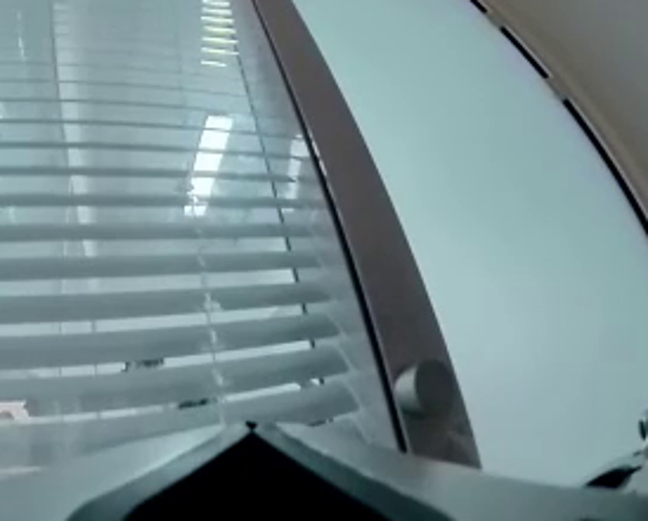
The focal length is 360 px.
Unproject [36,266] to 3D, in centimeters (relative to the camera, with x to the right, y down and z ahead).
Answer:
(-14.2, 0.4, 14.2)

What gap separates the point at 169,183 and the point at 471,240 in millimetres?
293

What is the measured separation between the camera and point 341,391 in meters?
0.189

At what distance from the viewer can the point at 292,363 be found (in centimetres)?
18.3

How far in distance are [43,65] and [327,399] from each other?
0.295 meters

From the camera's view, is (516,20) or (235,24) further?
(516,20)

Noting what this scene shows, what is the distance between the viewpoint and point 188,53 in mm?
253

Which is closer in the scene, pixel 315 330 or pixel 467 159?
pixel 315 330

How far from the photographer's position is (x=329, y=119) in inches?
10.50

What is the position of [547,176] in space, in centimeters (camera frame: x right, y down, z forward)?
(37.3, -13.4, 55.1)

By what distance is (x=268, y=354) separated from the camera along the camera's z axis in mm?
180

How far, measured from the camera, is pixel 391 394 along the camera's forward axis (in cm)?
18.4

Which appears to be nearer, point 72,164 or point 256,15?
point 72,164

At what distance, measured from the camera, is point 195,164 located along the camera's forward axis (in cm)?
21.1

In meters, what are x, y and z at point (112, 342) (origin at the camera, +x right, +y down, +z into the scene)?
(-0.099, 0.040, 0.148)

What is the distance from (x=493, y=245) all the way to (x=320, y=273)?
245mm

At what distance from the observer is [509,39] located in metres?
0.994

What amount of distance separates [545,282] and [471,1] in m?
1.187

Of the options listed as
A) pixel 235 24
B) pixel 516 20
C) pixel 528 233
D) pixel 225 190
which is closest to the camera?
pixel 225 190

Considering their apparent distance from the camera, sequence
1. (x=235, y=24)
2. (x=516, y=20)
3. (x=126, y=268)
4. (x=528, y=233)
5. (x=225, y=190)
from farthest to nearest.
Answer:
(x=516, y=20), (x=528, y=233), (x=235, y=24), (x=225, y=190), (x=126, y=268)

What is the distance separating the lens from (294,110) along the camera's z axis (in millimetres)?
263

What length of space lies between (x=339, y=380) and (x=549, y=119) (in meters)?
0.844

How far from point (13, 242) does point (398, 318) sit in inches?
8.46
